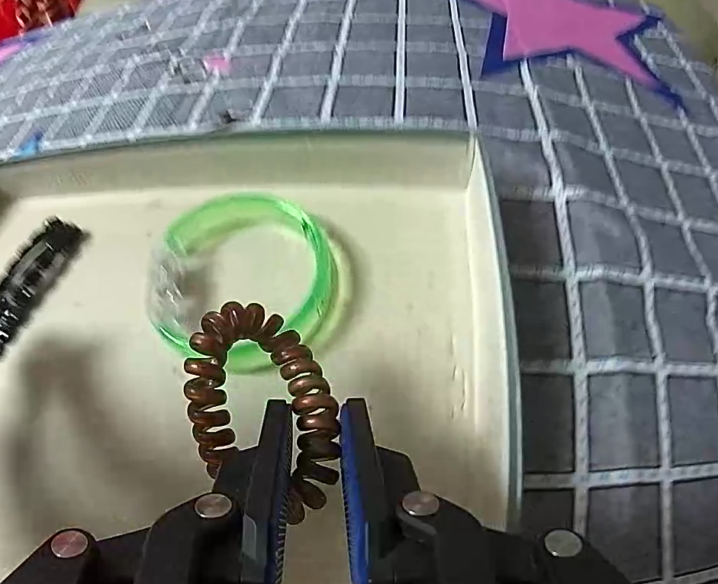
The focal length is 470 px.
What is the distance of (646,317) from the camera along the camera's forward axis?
177mm

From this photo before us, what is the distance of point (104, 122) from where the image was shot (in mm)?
265

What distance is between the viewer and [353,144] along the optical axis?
0.195 metres

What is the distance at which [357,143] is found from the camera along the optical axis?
19.4cm

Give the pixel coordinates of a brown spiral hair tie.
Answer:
(249,379)

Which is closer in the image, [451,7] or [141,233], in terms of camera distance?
[141,233]

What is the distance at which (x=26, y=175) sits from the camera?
21.4 cm

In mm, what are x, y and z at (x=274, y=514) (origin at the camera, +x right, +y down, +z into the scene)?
(-14, 38, 73)

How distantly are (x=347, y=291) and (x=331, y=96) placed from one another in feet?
0.433

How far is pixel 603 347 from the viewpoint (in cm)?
17.1

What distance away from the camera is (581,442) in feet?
0.505

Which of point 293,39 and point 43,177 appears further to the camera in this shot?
point 293,39

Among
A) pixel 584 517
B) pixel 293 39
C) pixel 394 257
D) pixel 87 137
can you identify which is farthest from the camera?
pixel 293 39

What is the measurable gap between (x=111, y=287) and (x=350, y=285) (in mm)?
110

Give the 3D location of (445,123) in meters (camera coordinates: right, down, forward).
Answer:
(0.048, -0.091, 0.240)

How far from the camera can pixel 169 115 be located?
0.260m

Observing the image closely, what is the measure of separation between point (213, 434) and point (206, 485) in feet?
0.154

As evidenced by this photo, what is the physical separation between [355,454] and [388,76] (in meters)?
0.239

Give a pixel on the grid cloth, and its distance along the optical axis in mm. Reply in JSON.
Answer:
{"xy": [669, 309], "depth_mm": 179}
